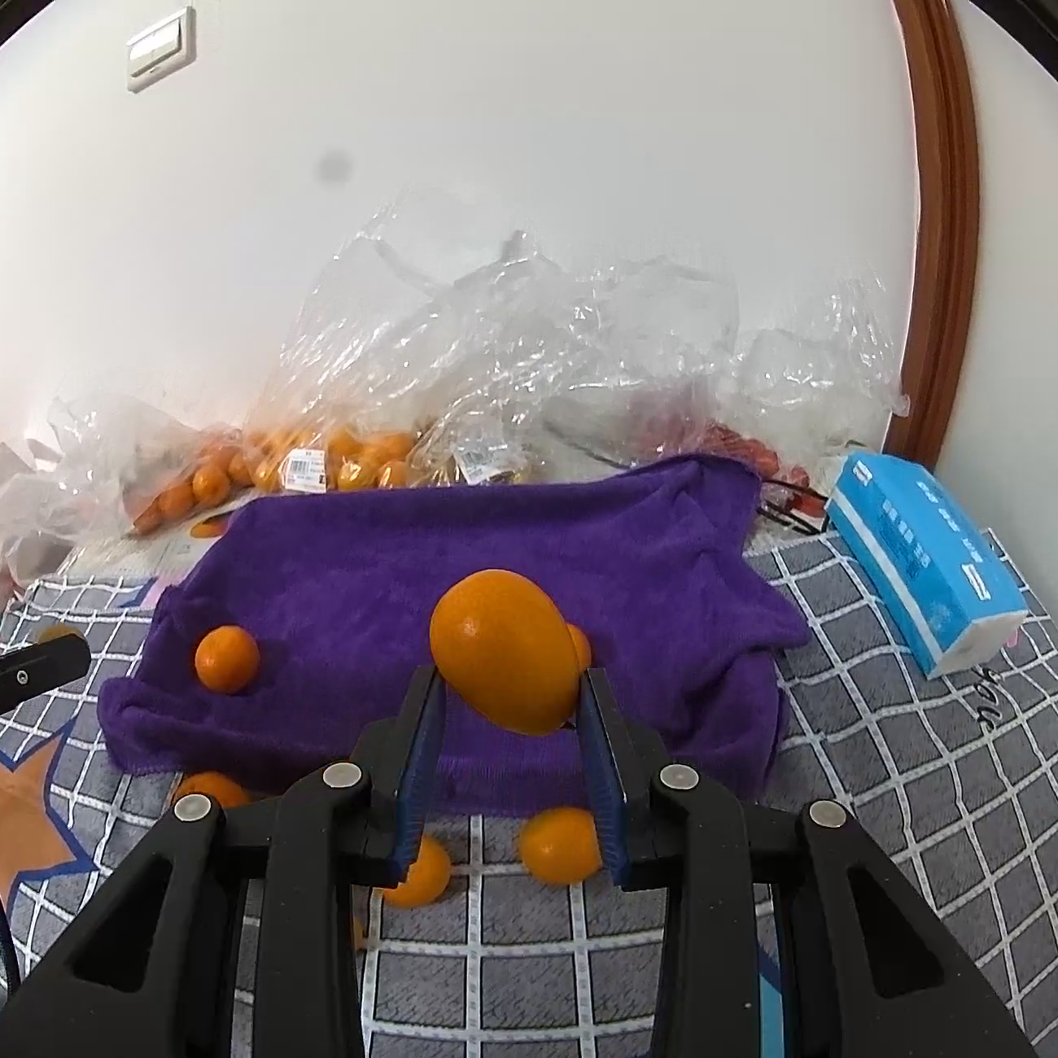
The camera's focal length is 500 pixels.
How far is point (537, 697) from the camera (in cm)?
10.6
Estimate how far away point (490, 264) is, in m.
0.39
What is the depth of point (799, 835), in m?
0.06
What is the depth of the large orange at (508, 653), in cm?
11.5
